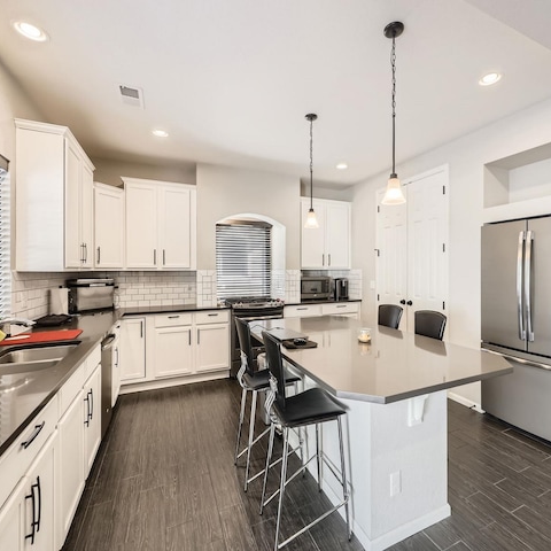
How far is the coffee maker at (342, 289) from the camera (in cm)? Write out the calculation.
Opposite edges: (341, 277), (340, 301)
Actual span ≈ 39.9 cm
Span in pixels = √((341 - 340)² + (301 - 277)²) = 24 px
Focal length ≈ 320 px
Distance = focal length · actual span / span in pixels = 320 · 39.9 / 24 = 532.0 cm
